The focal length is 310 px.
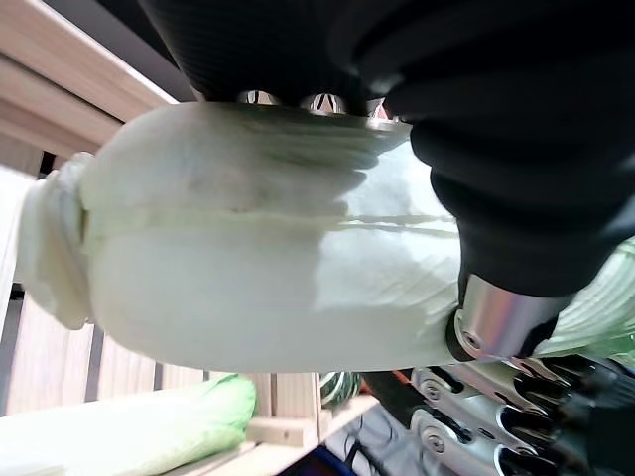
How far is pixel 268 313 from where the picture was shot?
0.305 ft

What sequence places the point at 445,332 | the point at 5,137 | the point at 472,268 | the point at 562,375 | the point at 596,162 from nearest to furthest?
the point at 596,162, the point at 472,268, the point at 445,332, the point at 562,375, the point at 5,137

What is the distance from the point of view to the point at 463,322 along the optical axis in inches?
3.85

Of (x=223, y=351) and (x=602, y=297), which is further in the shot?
(x=602, y=297)

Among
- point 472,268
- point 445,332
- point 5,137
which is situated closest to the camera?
point 472,268

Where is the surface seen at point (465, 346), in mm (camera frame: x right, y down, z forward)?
(45, 29, 99)

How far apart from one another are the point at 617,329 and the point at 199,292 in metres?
0.16

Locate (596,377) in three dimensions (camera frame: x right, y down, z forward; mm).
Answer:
(118, 52, 136)

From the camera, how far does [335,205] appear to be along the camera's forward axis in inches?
3.52

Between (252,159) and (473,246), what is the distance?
6.2 cm

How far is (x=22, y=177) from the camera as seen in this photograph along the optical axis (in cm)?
30.7

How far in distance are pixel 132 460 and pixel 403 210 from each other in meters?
0.33

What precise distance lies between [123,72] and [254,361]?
0.32 metres

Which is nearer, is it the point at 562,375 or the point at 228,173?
the point at 228,173

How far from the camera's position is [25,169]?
0.31m

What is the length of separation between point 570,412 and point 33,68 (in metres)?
0.46

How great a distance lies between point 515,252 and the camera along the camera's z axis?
0.07 metres

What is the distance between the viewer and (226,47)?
6.6 cm

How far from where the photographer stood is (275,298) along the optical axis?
9.2 centimetres

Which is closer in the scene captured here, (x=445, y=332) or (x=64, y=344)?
(x=445, y=332)

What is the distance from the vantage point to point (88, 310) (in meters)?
0.10

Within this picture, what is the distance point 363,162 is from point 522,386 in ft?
0.42

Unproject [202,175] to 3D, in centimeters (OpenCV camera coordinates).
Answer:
(-3.3, -2.2, 8.4)
